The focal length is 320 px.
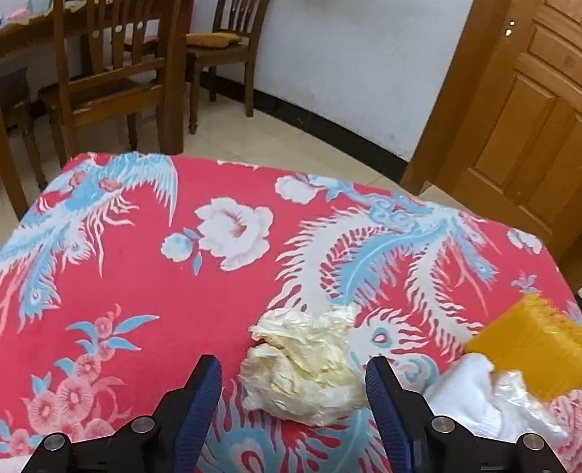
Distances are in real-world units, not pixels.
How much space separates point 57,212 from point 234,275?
16.4 centimetres

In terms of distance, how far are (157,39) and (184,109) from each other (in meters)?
0.717

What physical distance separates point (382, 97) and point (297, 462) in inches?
57.89

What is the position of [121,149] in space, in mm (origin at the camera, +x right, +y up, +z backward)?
(-784, 430, -1313)

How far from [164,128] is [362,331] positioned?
1069 mm

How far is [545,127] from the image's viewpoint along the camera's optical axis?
1.010 metres

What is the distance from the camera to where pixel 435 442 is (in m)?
0.062

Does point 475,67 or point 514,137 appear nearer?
point 475,67

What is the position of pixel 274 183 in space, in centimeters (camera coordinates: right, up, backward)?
(-1.4, 4.7, -28.4)

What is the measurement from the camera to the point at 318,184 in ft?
0.974

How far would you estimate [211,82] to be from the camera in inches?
72.02

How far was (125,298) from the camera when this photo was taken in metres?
0.173

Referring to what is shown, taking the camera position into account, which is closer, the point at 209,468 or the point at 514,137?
the point at 209,468

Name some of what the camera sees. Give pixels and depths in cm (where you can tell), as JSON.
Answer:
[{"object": "crumpled cream paper ball", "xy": [304, 371], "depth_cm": 12.1}, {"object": "red flowered tablecloth", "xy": [149, 262], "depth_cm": 19.6}, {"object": "wooden door", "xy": [563, 81]}, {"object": "yellow ridged bag", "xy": [537, 353], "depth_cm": 12.9}]

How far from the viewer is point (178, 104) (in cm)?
117.8

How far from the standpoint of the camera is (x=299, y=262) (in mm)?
219

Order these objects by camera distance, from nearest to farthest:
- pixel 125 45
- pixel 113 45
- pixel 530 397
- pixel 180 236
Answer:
pixel 530 397
pixel 180 236
pixel 113 45
pixel 125 45

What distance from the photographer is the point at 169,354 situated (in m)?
0.154
